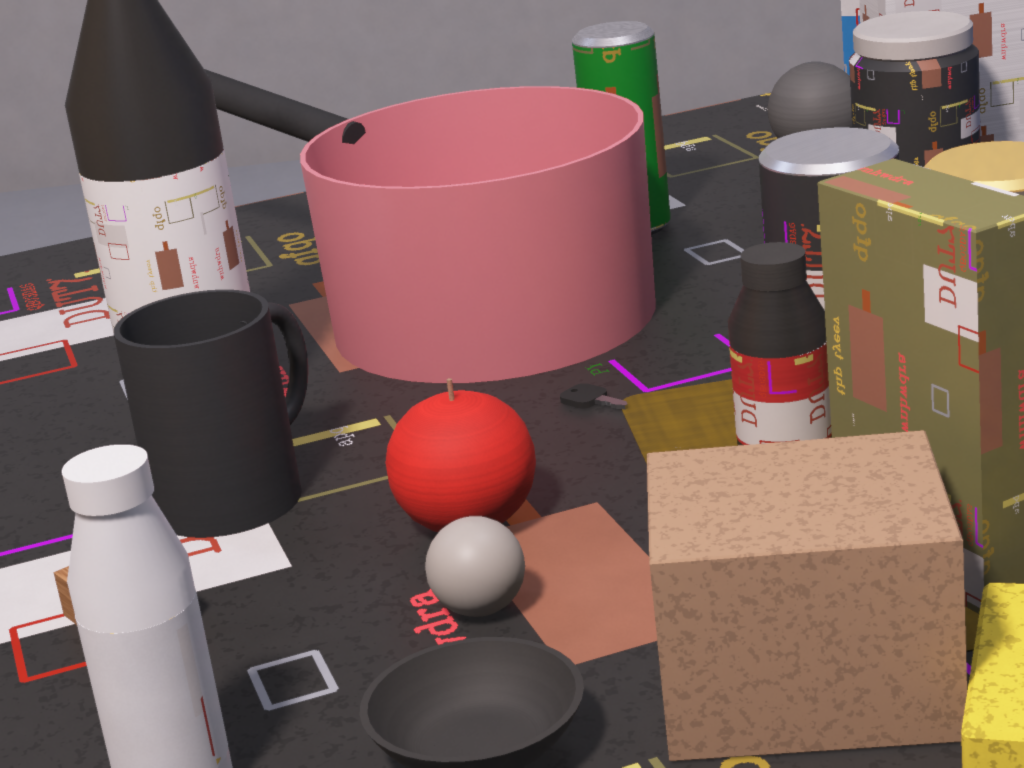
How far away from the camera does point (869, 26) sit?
1232 mm

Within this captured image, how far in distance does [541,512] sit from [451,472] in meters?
0.067

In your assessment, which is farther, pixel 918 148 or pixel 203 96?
pixel 918 148

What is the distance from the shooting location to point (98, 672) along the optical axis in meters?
0.686

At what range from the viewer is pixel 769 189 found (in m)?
1.011

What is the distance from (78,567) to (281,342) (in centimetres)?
48.6

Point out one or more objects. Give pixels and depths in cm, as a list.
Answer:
- box (934, 339): 74.5 cm
- key (590, 397): 101.1 cm

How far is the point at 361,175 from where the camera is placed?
46.30 inches

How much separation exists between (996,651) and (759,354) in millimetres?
221

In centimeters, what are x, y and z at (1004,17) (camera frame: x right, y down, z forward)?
(33.1, -24.6, 128.0)

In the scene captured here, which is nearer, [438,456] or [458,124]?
[438,456]

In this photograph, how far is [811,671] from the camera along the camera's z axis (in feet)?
2.250

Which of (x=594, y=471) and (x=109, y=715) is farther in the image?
(x=594, y=471)

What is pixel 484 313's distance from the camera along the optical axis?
1.042 meters

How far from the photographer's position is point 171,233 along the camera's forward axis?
977 millimetres

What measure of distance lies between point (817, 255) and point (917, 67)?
24.9 centimetres

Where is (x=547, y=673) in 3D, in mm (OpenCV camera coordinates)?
(14, 112, 740)

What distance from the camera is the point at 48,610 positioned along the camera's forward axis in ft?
2.861
